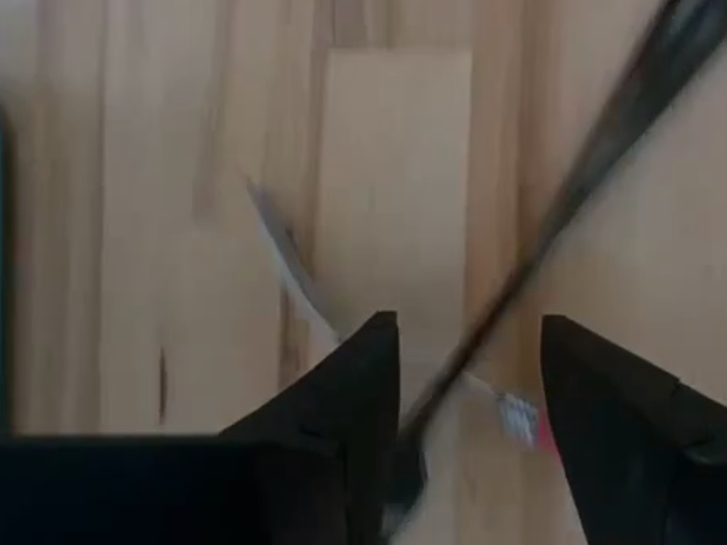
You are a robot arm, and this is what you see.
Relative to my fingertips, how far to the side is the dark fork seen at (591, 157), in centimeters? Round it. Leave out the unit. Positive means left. -3
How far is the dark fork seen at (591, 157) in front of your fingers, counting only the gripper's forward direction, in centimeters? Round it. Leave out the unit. 4
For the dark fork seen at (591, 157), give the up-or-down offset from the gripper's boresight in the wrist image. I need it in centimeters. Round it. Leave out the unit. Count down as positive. -3
